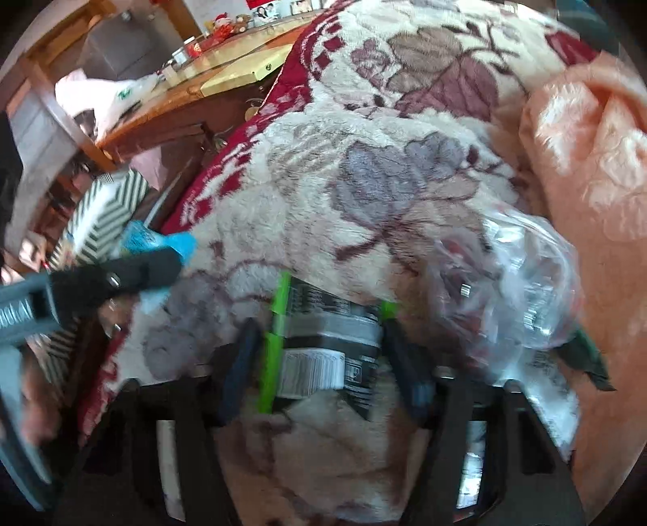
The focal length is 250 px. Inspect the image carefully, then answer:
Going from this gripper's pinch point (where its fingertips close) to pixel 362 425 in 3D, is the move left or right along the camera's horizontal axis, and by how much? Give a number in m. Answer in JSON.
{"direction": "right", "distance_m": 0.019}

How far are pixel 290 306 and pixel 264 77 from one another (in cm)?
45.1

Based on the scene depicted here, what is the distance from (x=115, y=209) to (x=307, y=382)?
0.280 meters

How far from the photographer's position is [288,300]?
0.103 metres

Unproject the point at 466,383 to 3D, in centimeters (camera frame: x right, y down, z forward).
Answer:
(4.8, 3.9, 6.6)

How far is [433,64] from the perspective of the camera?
18.2 cm

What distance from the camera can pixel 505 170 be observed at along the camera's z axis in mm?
151

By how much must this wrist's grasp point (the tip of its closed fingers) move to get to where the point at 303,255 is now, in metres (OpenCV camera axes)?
(-0.011, -0.042, 0.020)

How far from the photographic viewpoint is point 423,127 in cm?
17.5

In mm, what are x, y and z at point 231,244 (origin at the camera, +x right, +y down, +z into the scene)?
(-63, -14, 169)

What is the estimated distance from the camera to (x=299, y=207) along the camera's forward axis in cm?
16.7

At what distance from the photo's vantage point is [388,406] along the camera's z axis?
0.341 ft

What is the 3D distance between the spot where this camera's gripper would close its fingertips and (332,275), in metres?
0.032

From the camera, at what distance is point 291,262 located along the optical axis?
0.490 ft

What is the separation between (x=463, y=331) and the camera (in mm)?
74

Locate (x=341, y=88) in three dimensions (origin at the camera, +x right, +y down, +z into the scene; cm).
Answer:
(2.5, -21.4, 24.9)

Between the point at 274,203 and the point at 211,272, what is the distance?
0.067 metres

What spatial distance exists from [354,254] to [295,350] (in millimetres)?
68

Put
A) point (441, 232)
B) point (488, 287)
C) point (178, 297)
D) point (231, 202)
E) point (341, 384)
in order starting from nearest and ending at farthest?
1. point (488, 287)
2. point (341, 384)
3. point (441, 232)
4. point (178, 297)
5. point (231, 202)

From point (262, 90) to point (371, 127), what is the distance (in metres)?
0.333

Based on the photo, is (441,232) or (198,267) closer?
(441,232)

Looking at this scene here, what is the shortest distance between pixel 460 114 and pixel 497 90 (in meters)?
0.056

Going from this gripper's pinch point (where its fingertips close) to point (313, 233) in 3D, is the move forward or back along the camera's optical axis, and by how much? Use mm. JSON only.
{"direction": "forward", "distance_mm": 25}

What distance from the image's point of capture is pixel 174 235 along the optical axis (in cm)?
11.5

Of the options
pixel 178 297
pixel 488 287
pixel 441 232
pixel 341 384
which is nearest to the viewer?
pixel 488 287

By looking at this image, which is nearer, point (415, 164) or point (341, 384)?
point (341, 384)

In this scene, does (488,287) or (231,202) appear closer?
(488,287)
